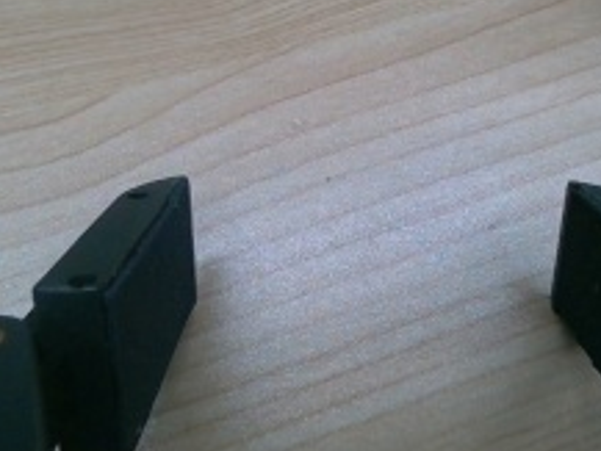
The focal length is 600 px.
Please tell me the depth of the point at <148, 383> as seen from the camera. Give it in cm. Leave out the unit.
7.8
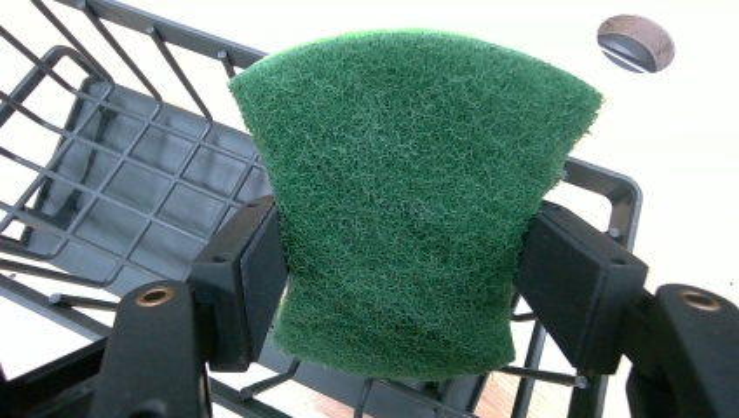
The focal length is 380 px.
Please tell me the depth of the point at <556, 248> as seen from the camera. Give it in cm. Leave out the unit.
7.8
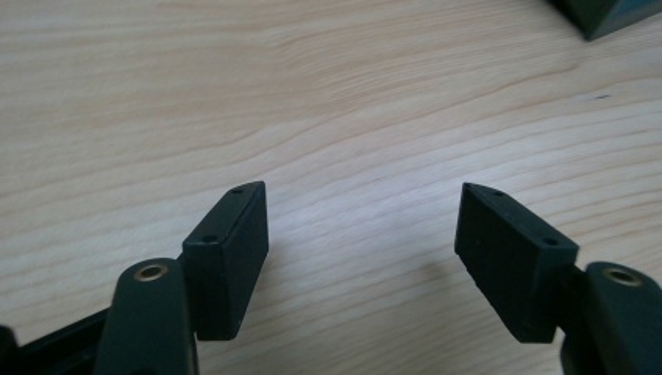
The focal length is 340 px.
Please tell me the depth of the point at <397, 144> as seen from the camera. Give it in cm. Leave out the unit.
14.0
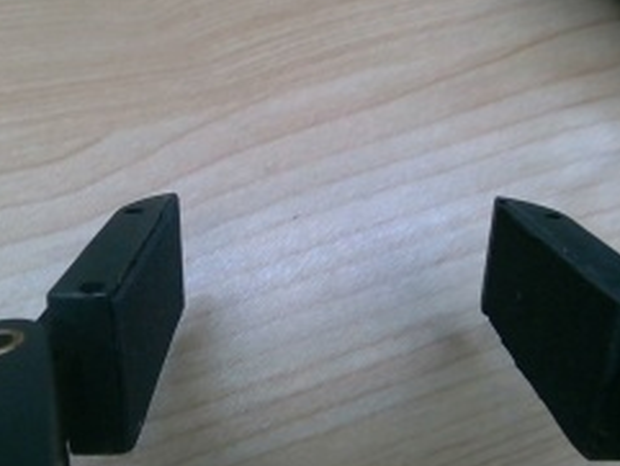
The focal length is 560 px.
Please tell me the depth of the point at <533, 88> as seen from the camera. Give it in cm. Leave out the unit.
14.9
